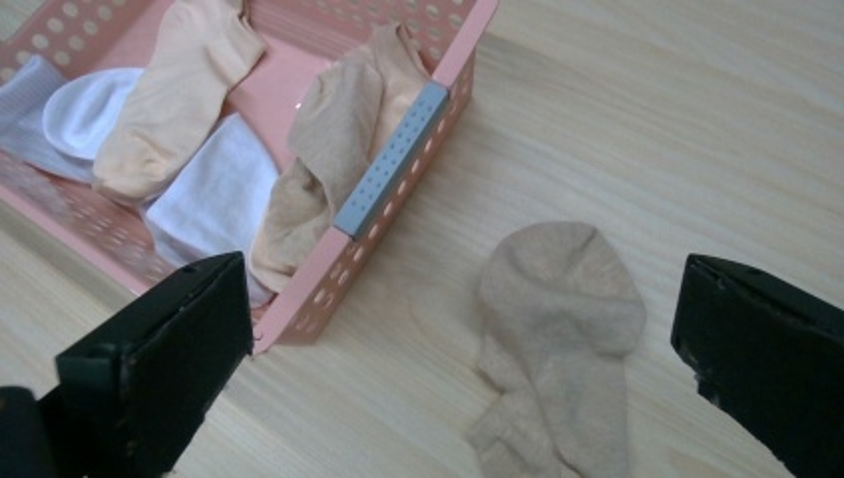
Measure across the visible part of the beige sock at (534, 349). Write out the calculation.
True size ≈ 7.7 cm
Edges: (481, 346), (627, 356)
Size in pixels = √((627 − 481)² + (356 − 346)²) = 146 px
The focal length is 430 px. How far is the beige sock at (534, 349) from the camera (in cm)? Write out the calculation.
Depth = focal length × true size ÷ size in pixels = 430 × 7.7 ÷ 146 = 22.7 cm
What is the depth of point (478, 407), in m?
0.228
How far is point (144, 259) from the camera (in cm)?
21.7
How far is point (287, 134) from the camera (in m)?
0.288
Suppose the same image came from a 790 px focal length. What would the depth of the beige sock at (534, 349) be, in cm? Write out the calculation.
Depth = focal length × true size ÷ size in pixels = 790 × 7.7 ÷ 146 = 41.7 cm
